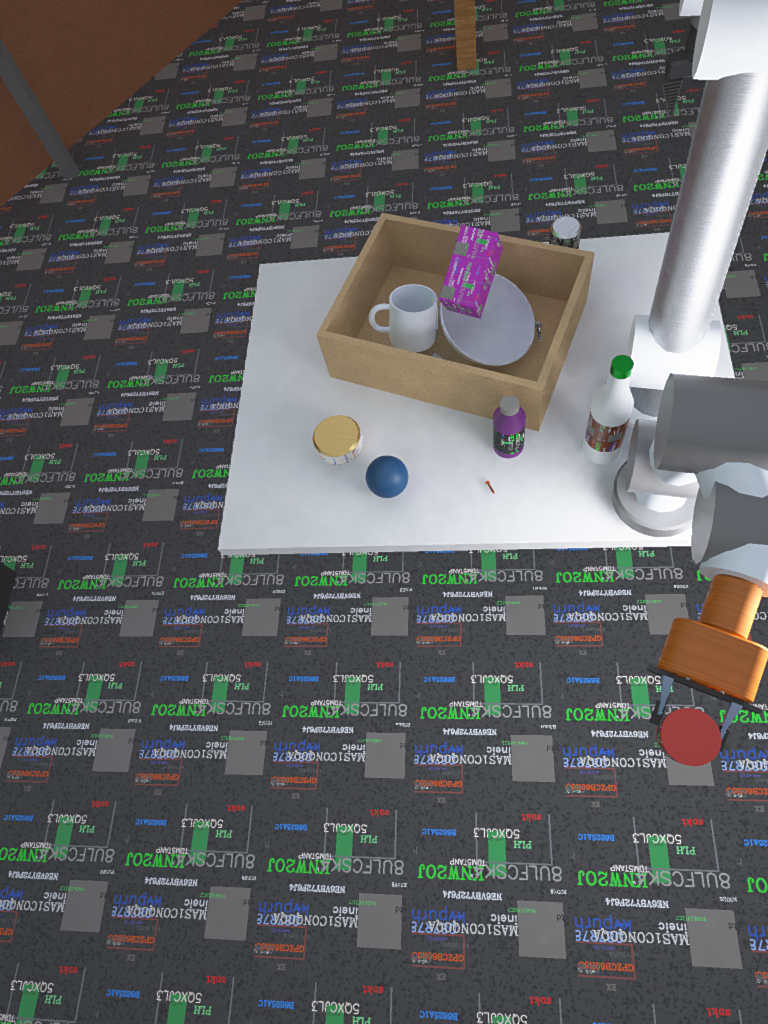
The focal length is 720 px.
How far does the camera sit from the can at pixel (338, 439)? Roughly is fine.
1.2 m.
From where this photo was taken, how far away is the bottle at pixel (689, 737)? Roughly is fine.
0.7 m.
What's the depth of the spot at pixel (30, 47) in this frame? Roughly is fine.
2.9 m.
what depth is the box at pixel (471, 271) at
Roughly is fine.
1.2 m.
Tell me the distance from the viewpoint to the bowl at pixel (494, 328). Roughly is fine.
1.3 m.
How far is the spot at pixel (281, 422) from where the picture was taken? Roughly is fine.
1.3 m.
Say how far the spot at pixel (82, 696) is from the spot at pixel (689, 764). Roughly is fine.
1.8 m.
